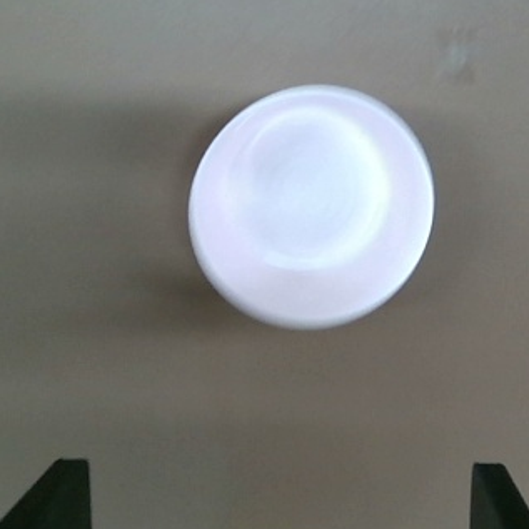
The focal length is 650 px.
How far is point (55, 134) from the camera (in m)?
0.332
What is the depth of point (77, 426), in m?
0.383
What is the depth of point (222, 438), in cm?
39.7
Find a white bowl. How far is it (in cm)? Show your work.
Pixel: (312, 189)
Opposite edges: (189, 206), (433, 206)
Size in the image = 433 - 189 = 244 px
True size ~ 13.0 cm
Depth = focal length * true size / size in the image = 650 * 13.0 / 244 = 34.6 cm
